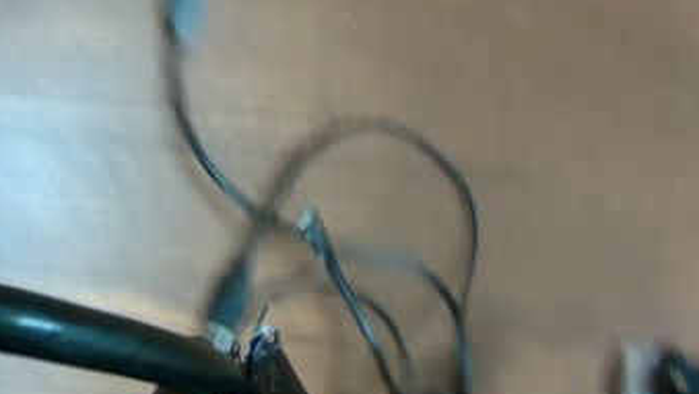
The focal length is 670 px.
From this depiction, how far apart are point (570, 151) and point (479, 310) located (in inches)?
6.17

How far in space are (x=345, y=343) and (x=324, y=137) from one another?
0.12m

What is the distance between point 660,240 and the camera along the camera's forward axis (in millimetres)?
612

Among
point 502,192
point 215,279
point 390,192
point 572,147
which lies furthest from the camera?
point 572,147

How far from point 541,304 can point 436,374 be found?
11.3 cm

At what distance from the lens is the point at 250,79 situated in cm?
35.7

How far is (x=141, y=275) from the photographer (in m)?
0.31

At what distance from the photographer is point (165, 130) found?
1.062ft

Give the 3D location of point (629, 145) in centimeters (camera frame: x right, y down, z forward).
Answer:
(22.8, -4.4, 59.3)

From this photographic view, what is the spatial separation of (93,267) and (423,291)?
0.21 m

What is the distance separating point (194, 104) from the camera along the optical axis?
335 mm

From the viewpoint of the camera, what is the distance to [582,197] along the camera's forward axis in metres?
0.55

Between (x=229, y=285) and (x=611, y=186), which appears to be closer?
(x=229, y=285)

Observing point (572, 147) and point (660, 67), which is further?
point (660, 67)

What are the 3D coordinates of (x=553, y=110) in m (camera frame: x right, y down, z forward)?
(0.151, -0.067, 0.530)

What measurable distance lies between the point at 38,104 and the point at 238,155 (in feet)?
0.35

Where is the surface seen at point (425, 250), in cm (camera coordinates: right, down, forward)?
(4.5, 3.3, 43.6)

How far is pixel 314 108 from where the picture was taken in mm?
384

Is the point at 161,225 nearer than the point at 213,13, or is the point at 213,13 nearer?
the point at 161,225

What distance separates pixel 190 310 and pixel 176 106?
0.10 meters

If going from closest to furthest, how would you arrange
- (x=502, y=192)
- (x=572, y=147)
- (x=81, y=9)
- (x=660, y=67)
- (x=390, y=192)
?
(x=81, y=9) < (x=390, y=192) < (x=502, y=192) < (x=572, y=147) < (x=660, y=67)

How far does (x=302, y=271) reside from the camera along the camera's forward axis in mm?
374

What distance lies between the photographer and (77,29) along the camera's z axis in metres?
0.30
